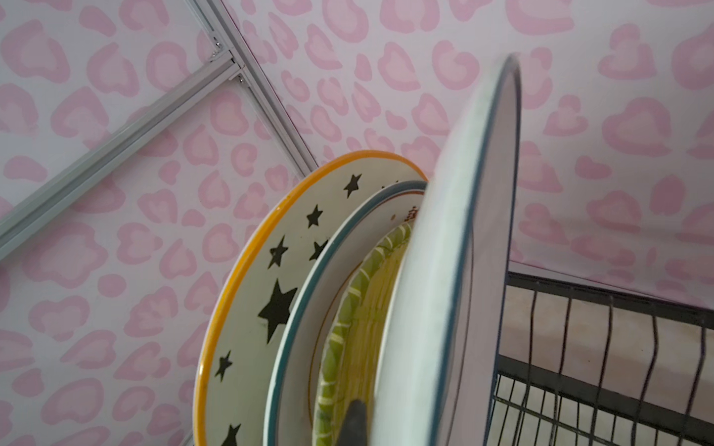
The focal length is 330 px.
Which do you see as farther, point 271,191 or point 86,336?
point 271,191

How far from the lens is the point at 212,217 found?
2.070 feet

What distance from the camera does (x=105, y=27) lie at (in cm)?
48.3

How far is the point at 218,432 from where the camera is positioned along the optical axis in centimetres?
13.0

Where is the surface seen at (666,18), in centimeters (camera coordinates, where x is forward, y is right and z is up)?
(25.6, 25.0, 15.5)

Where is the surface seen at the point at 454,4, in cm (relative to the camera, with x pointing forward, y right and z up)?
(34.8, 10.4, 21.5)

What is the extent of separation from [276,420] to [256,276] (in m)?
0.053

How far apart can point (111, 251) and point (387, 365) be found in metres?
0.598

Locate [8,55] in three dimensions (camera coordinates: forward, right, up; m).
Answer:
(0.426, -0.412, 0.186)

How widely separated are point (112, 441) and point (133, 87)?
534 millimetres

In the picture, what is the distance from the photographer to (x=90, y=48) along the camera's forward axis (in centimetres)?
47.7

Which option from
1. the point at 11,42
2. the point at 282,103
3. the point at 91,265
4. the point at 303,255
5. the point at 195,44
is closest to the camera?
the point at 303,255

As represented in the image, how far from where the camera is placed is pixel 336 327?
14.7 centimetres

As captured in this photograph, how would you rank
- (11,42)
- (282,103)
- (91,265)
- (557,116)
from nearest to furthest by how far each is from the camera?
1. (557,116)
2. (11,42)
3. (91,265)
4. (282,103)

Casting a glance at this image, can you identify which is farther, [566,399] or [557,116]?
[566,399]

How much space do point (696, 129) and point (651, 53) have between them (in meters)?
0.083

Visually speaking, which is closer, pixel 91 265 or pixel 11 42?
pixel 11 42

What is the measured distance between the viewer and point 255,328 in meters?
0.146

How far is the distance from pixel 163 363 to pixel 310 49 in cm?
56.0

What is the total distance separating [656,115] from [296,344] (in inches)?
14.90

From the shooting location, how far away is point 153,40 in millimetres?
523

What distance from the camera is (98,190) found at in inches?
19.96

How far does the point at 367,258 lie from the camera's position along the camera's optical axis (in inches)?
6.55
